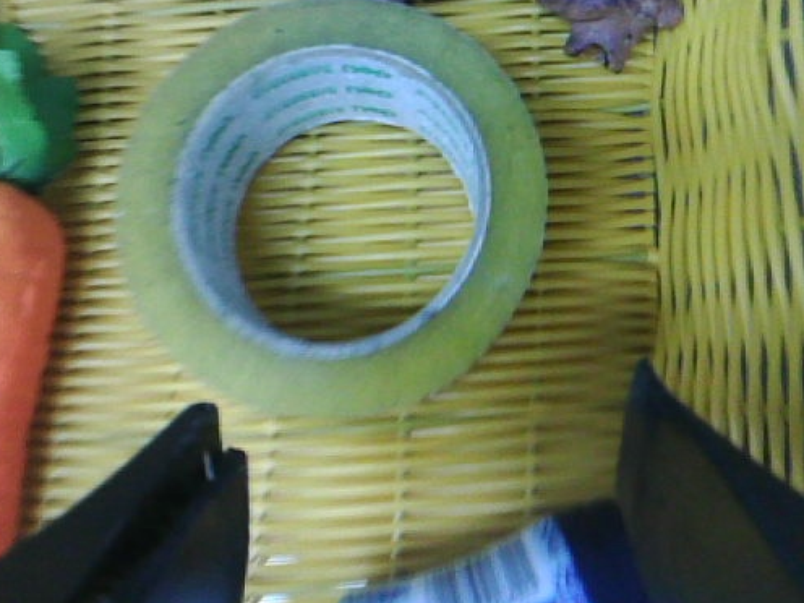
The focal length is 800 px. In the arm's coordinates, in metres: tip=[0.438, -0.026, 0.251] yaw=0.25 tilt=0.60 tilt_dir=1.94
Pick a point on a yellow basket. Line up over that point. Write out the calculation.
Yellow basket: at (725, 230)
Spot straight below the gripper: (465, 444)
Offset right in the picture ≈ 0.075 m
Offset up in the picture ≈ 0.057 m
Picture right, in the arm's axes = (cos(yaw), sin(yaw)) = (cos(0.25), sin(0.25)) = (0.969, 0.247)
Picture up, in the arm's axes = (-sin(yaw), cos(yaw)) = (-0.247, 0.969)
Move = offset right * picture right + offset up * picture up = 0.075 * (0.969, 0.247) + 0.057 * (-0.247, 0.969) = (0.059, 0.074) m
Goal = tip + move = (0.438, -0.026) + (0.059, 0.074) = (0.497, 0.048) m
Distance to move = sqrt(0.059^2 + 0.074^2) = 0.095 m
Already lined up (within 0.02 m)? 0.095 >= 0.02, so no
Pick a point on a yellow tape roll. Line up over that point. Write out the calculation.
Yellow tape roll: at (303, 65)
Spot straight below the gripper: (465, 444)
Offset right in the picture ≈ -0.038 m
Offset up in the picture ≈ 0.102 m
Picture right, in the arm's axes = (cos(yaw), sin(yaw)) = (cos(0.25), sin(0.25)) = (0.969, 0.247)
Picture up, in the arm's axes = (-sin(yaw), cos(yaw)) = (-0.247, 0.969)
Move = offset right * picture right + offset up * picture up = -0.038 * (0.969, 0.247) + 0.102 * (-0.247, 0.969) = (-0.062, 0.089) m
Goal = tip + move = (0.438, -0.026) + (-0.062, 0.089) = (0.376, 0.063) m
Distance to move = sqrt((-0.062)^2 + 0.089^2) = 0.108 m
Already lined up (within 0.02 m)? 0.108 >= 0.02, so no
